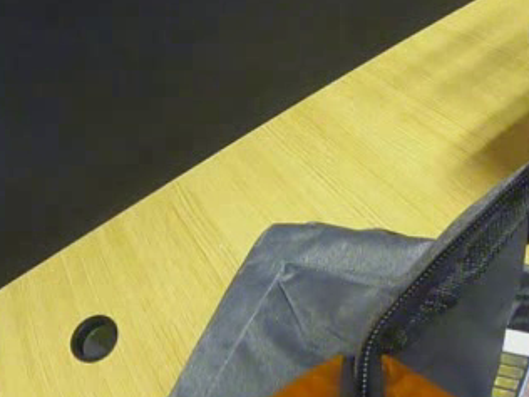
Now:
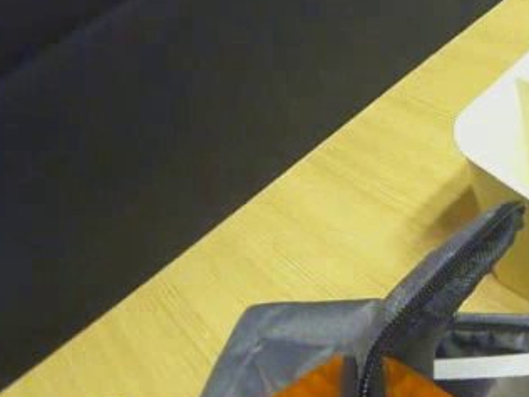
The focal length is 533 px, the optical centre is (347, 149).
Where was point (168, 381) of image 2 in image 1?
[171, 294]
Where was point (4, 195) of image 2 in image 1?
[26, 69]
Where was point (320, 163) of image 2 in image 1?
[363, 84]
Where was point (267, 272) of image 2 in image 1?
[296, 187]
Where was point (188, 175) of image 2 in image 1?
[225, 75]
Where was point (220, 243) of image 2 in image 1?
[246, 155]
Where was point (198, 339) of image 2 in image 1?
[211, 251]
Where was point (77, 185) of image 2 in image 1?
[107, 68]
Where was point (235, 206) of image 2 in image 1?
[268, 119]
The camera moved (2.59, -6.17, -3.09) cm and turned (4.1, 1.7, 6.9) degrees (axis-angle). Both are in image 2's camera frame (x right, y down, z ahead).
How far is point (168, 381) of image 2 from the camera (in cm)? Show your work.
Match in image 1: (171, 294)
Lens distortion: too large to triangulate
Depth by eye ≈ 47.7 cm
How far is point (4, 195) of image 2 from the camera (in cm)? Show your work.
Match in image 1: (26, 69)
Lens distortion: too large to triangulate
Depth by eye ≈ 40.5 cm
